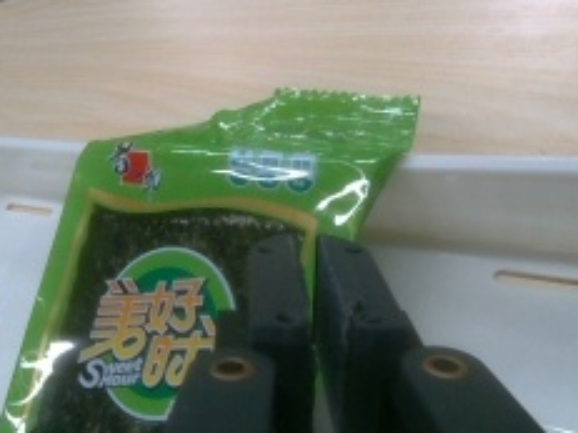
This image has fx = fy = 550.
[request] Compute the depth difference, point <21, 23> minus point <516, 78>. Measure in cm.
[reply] Looks like 17.1 cm.
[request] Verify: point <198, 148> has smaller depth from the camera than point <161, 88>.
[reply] Yes.
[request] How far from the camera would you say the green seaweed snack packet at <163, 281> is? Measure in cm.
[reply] I'd say 16.4 cm.
